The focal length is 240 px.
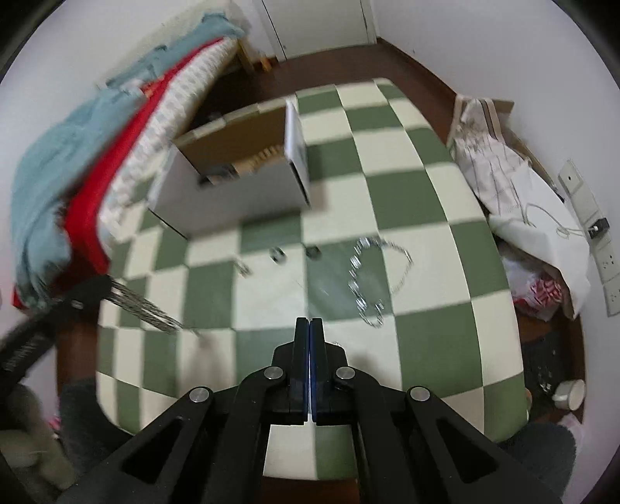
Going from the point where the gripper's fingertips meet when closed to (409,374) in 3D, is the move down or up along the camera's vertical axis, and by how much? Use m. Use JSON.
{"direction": "down", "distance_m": 0.056}

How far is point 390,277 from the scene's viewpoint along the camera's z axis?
0.686ft

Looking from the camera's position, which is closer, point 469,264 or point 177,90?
point 469,264

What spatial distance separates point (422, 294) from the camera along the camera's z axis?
7.67 inches

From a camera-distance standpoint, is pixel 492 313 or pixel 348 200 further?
pixel 348 200

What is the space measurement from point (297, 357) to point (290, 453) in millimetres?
162

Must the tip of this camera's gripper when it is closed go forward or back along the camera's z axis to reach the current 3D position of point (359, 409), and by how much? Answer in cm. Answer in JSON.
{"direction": "back", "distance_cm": 7.5}

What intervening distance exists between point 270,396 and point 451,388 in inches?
6.82

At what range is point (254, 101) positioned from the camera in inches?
51.43

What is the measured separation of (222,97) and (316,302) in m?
2.017

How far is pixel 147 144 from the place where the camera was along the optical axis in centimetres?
50.7

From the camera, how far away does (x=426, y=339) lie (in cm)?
17.9

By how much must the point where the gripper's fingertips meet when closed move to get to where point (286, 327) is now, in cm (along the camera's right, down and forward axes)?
(-2.1, 2.3, 8.7)

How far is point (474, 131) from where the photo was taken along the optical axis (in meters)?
0.511

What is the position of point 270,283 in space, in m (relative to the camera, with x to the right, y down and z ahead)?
(-0.038, 0.020, 0.238)

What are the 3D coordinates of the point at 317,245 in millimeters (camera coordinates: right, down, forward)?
(9, -18, 241)

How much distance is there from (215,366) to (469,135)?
812 mm

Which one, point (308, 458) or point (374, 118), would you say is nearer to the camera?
point (308, 458)

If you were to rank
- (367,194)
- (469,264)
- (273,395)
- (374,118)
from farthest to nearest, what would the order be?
1. (374,118)
2. (367,194)
3. (469,264)
4. (273,395)

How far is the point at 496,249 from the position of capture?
0.189 meters

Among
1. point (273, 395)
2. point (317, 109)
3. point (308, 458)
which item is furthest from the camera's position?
point (317, 109)

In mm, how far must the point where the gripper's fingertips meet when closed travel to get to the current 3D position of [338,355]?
45

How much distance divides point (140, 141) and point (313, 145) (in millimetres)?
578

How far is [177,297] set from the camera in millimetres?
262

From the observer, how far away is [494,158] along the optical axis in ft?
1.614

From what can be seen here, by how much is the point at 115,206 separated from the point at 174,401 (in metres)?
0.453

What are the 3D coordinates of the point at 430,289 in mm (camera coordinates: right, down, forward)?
(110, 24, 195)
